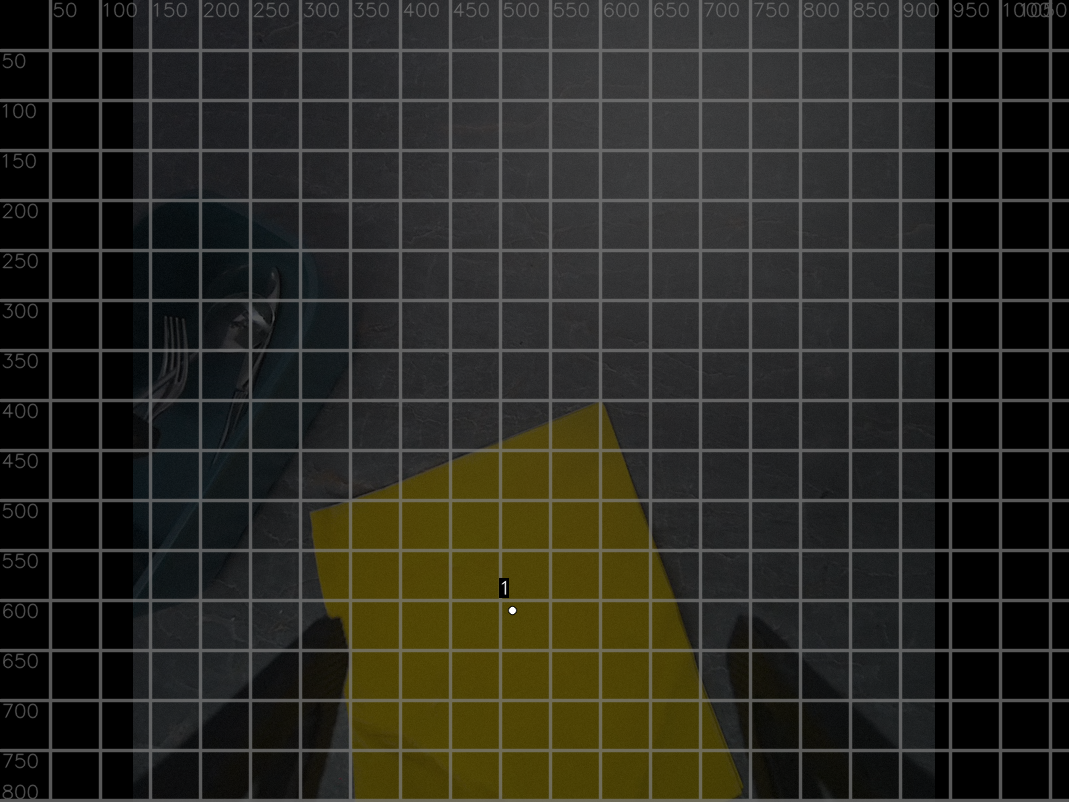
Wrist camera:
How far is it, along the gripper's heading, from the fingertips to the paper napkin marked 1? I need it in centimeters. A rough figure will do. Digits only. 12
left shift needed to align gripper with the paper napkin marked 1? Yes.
